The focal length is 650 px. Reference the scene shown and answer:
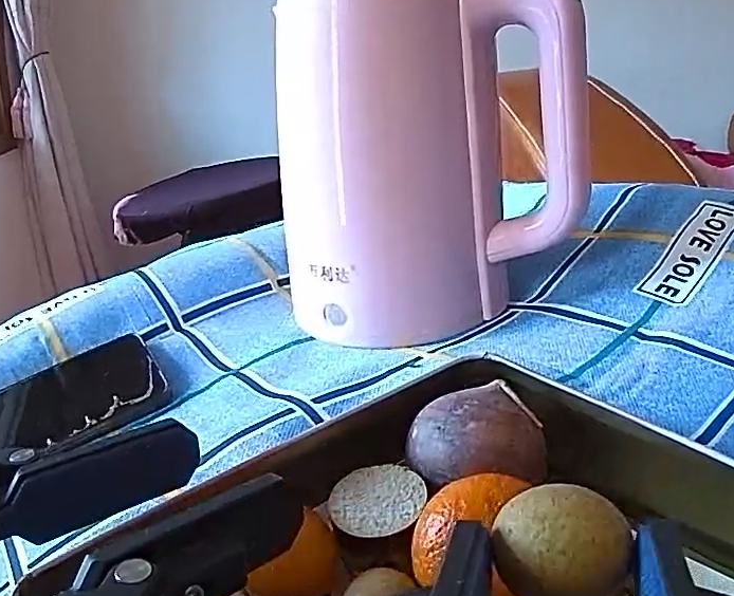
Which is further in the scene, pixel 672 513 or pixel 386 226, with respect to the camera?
pixel 386 226

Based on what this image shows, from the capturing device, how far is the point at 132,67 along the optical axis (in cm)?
211.2

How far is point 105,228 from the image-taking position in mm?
2292

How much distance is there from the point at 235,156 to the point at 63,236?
66.0 cm

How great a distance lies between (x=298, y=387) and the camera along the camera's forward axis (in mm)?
328

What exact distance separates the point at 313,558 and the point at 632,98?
2.36 meters

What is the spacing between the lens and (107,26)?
6.735ft

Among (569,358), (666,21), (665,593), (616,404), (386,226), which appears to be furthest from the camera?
(666,21)

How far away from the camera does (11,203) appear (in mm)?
1807

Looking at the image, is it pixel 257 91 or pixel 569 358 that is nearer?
pixel 569 358

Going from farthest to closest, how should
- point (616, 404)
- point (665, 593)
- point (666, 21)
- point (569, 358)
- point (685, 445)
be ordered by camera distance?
point (666, 21) → point (569, 358) → point (616, 404) → point (685, 445) → point (665, 593)

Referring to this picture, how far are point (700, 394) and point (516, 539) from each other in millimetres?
201

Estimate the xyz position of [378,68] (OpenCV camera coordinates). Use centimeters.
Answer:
(0.1, -11.8, 32.3)

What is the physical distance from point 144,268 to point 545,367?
29.4 centimetres

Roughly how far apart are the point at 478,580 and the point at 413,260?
0.870 ft

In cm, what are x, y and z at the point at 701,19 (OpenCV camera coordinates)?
(117.2, -109.8, 205.5)

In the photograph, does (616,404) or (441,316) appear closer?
(616,404)

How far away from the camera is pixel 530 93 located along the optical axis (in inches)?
47.83

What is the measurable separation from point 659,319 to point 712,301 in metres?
0.03

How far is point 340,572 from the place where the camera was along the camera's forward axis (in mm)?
192

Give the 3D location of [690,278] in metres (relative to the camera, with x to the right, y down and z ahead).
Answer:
(0.184, -0.014, 0.341)

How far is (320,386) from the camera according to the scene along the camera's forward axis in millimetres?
326

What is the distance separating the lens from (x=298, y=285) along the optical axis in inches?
15.73
